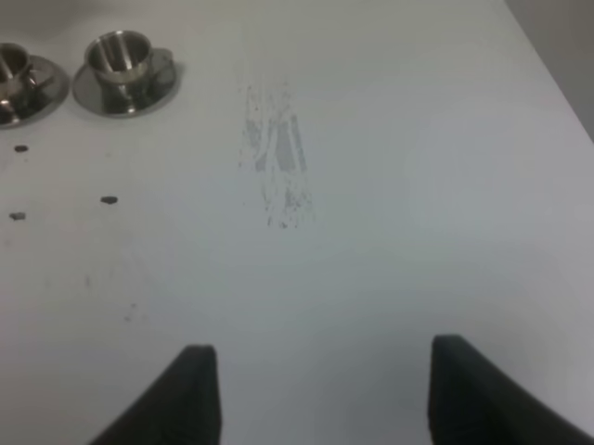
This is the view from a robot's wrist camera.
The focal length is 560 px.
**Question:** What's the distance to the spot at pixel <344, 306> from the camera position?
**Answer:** 38.5cm

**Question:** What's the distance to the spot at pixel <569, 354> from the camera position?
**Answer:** 36.2cm

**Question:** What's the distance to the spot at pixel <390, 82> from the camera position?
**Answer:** 52.0cm

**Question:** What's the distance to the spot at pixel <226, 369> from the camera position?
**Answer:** 35.9cm

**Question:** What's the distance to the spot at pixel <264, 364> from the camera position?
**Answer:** 36.2cm

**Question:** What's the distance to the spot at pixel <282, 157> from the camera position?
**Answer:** 46.9cm

